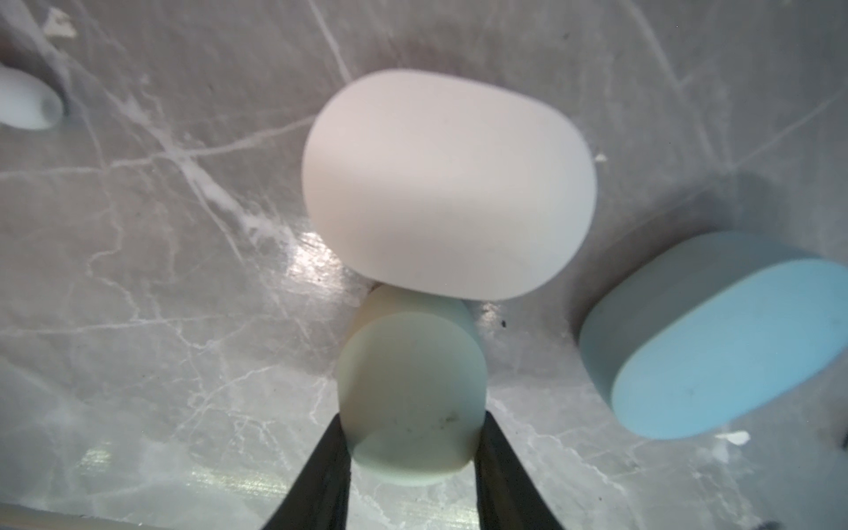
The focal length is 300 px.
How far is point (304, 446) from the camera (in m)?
0.123
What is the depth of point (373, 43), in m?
0.070
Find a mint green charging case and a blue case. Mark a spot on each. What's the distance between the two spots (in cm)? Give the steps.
Mint green charging case: pixel (410, 367), depth: about 7.5 cm
Blue case: pixel (716, 340), depth: about 7.2 cm
Offset across the image: about 7.5 cm
Depth offset = 7.5 - 7.2 = 0.3 cm
Total distance = sqrt(offset across the image^2 + depth offset^2) = sqrt(7.5^2 + 0.3^2) = 7.5 cm
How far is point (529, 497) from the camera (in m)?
0.064
